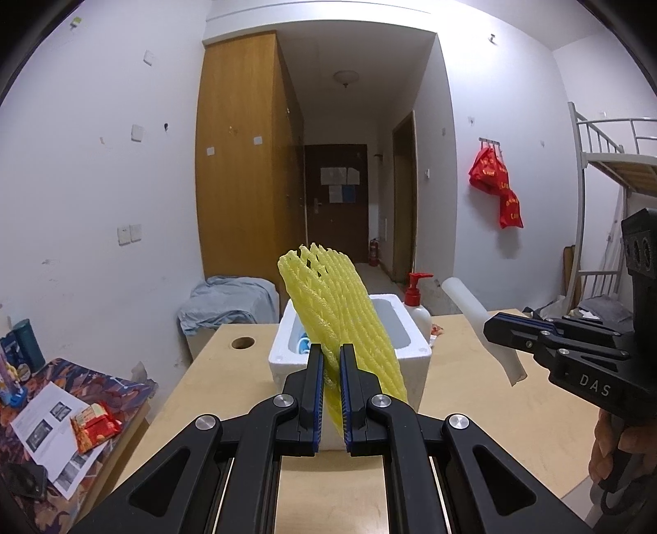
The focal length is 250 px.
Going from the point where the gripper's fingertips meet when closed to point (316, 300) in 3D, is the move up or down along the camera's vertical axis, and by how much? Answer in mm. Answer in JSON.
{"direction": "up", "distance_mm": 28}

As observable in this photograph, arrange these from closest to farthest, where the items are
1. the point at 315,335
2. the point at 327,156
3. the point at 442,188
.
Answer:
the point at 315,335, the point at 442,188, the point at 327,156

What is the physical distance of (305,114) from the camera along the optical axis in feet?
11.163

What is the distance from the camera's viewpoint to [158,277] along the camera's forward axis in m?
1.182

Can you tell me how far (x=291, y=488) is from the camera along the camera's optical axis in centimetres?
23.7

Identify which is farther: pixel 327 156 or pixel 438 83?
pixel 327 156

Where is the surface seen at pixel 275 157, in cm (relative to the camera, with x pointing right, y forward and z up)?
(-39.9, 165.0, 94.2)

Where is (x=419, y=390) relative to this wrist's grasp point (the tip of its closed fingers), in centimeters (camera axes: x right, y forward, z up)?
(10.3, 13.0, -8.6)

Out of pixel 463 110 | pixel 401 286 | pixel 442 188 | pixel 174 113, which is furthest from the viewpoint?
pixel 401 286

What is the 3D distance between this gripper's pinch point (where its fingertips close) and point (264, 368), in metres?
0.405

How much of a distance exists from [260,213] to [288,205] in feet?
2.273

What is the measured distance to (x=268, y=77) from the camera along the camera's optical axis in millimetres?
1313

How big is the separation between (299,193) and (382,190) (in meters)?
1.333

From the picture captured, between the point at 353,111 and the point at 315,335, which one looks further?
the point at 353,111

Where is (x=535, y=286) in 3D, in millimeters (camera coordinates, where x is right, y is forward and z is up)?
(1859, 1729, -8)

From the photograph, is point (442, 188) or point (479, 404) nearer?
point (479, 404)

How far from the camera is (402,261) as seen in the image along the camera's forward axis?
3.183 meters

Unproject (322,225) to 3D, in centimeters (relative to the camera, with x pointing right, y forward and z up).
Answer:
(-12.4, 417.4, 101.3)

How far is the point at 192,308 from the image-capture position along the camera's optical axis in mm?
1386

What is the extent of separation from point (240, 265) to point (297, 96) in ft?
8.401

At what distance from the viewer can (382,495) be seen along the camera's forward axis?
222 millimetres

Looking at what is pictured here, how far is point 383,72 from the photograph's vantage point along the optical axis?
1.945 metres

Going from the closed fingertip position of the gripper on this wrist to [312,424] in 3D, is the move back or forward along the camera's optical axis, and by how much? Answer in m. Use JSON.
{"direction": "back", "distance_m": 0.058}

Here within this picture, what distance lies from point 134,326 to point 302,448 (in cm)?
129.7

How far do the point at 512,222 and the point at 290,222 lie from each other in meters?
1.993

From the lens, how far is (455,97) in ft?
4.175

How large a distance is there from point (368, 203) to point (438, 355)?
12.818 feet
